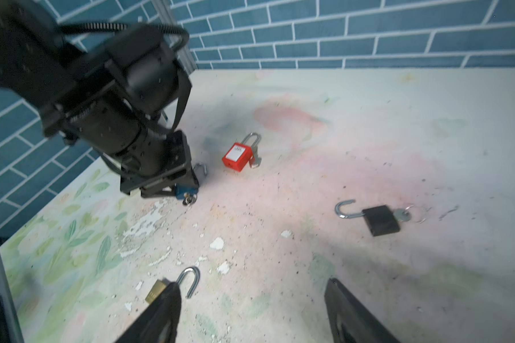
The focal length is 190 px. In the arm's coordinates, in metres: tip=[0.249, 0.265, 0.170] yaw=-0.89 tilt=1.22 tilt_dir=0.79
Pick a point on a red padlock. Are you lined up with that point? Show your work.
Red padlock: pixel (241, 154)
Where the gripper would land if lowered straight down: (290, 330)
Error right in the picture ≈ -0.049 m
Error up in the picture ≈ 0.241 m
Picture right, in the arm's axes = (cos(yaw), sin(yaw)) = (cos(-0.89), sin(-0.89)) = (0.629, -0.777)
Picture up, in the arm's axes = (-sin(yaw), cos(yaw)) = (0.777, 0.629)
Move = error right × picture right + error up × picture up = -0.049 × (0.629, -0.777) + 0.241 × (0.777, 0.629) = (0.156, 0.190) m
Target = tip + move = (0.249, 0.265) + (0.156, 0.190) = (0.405, 0.455) m
Length of the move = √(0.156² + 0.190²) = 0.246 m
Lined up (within 0.02 m)? 0.246 ≥ 0.02, so no
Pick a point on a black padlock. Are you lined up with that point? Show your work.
Black padlock: pixel (378, 216)
Where the gripper would land if lowered straight down: (290, 330)
Error right in the picture ≈ 0.122 m
Error up in the picture ≈ 0.098 m
Picture right, in the arm's axes = (cos(yaw), sin(yaw)) = (cos(-0.89), sin(-0.89)) = (0.629, -0.777)
Picture up, in the arm's axes = (-sin(yaw), cos(yaw)) = (0.777, 0.629)
Move = error right × picture right + error up × picture up = 0.122 × (0.629, -0.777) + 0.098 × (0.777, 0.629) = (0.153, -0.033) m
Target = tip + move = (0.249, 0.265) + (0.153, -0.033) = (0.402, 0.232) m
Length of the move = √(0.153² + (-0.033)²) = 0.157 m
Lined up (within 0.02 m)? 0.157 ≥ 0.02, so no
